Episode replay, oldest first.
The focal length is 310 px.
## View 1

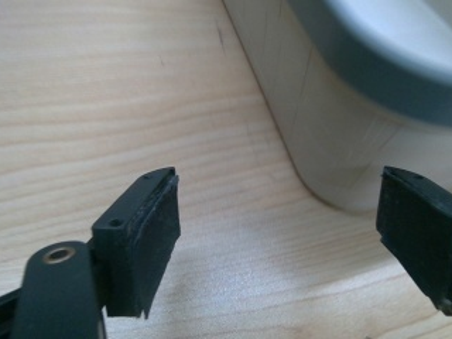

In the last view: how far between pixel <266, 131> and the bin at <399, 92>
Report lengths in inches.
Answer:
3.9
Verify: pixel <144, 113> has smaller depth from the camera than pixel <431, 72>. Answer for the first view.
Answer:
No
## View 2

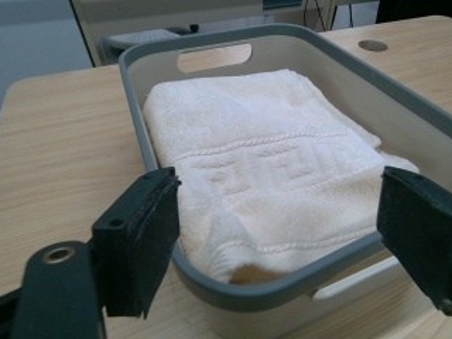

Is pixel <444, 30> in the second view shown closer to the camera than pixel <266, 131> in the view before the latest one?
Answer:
No
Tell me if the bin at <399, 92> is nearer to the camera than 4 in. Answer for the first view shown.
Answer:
Yes
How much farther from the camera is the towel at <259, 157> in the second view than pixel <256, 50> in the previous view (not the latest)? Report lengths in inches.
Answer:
1.2
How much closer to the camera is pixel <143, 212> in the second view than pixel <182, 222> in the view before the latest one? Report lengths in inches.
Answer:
2.7
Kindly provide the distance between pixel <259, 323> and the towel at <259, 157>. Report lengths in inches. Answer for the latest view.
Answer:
4.1
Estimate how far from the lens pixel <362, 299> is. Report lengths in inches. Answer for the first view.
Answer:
5.0
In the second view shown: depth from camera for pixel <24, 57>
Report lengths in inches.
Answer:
48.0
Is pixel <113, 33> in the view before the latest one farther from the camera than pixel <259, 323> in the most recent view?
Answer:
Yes
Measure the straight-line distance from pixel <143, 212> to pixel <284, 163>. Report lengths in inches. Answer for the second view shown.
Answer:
5.7
